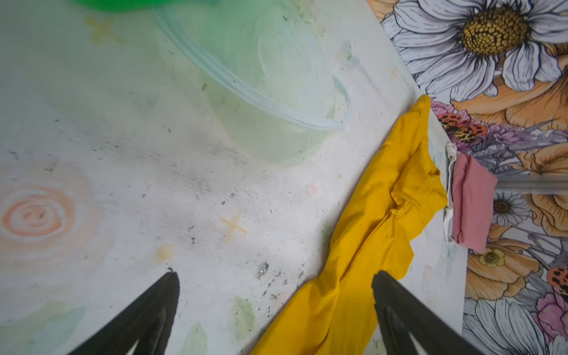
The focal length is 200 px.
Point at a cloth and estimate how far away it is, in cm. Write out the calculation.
Pixel: (474, 184)
Edges: (465, 246), (477, 161)
Size in the image = sqrt((477 - 465)**2 + (246 - 161)**2) = 86 px
Real size ~ 22.0 cm
Depth = focal length * real size / size in the image = 200 * 22.0 / 86 = 51.2 cm
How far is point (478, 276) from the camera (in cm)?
65.4
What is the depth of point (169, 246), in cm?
17.1
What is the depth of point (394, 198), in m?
0.354
